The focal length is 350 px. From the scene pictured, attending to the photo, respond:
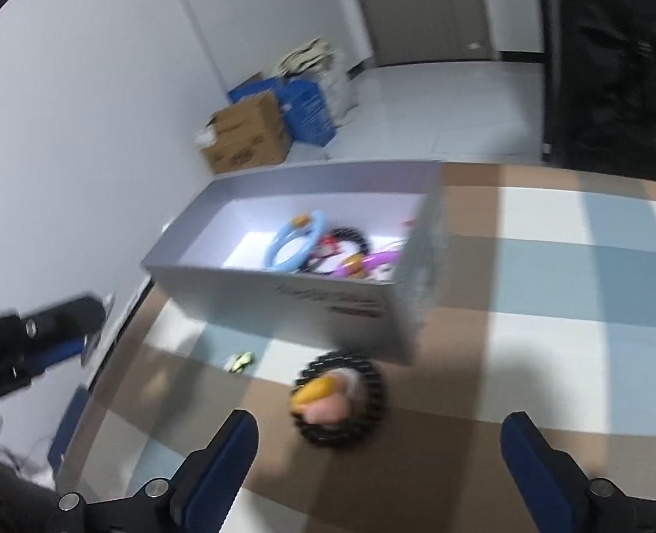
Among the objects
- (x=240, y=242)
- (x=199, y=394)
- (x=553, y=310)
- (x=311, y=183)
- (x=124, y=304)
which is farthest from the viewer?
(x=124, y=304)

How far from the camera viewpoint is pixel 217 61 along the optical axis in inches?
45.67

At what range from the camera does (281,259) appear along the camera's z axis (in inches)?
10.27

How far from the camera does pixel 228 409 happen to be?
0.184 metres

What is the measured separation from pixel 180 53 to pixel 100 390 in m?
1.207

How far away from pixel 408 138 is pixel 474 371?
4.060 ft

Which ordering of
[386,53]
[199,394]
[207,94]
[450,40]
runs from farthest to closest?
[386,53] → [450,40] → [207,94] → [199,394]

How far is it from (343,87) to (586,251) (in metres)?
1.526

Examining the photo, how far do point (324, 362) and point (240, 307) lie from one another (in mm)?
57

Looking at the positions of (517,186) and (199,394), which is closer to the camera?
(199,394)

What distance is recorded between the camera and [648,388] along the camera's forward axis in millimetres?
103

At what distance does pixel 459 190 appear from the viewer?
254mm

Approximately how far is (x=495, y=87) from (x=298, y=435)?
6.093 ft

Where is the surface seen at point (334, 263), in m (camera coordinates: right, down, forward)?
(0.004, -0.002, 0.237)

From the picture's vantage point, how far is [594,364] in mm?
125

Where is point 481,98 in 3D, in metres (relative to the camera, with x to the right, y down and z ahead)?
(0.670, -0.813, 1.380)

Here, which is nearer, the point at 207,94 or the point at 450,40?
the point at 207,94

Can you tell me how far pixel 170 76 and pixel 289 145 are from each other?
51.9cm

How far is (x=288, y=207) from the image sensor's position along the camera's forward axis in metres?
0.259

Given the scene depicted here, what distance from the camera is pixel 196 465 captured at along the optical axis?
2.92 inches

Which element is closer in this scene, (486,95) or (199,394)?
(199,394)

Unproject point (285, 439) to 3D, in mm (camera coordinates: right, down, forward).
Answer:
(-24, 85, 159)

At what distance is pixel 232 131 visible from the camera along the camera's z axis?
3.410 ft
